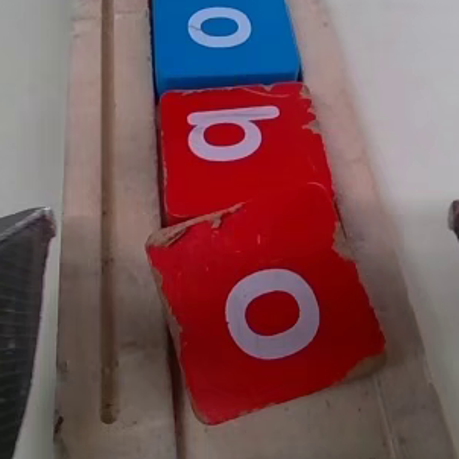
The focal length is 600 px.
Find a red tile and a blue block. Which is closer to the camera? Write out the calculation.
Red tile: at (268, 307), depth ≈ 9.3 cm
Blue block: at (221, 34), depth ≈ 13.2 cm
Compare the depths: 9.3 < 13.2
Closer: red tile
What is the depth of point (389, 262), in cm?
10.5
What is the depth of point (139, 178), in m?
0.12
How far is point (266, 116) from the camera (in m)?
0.12
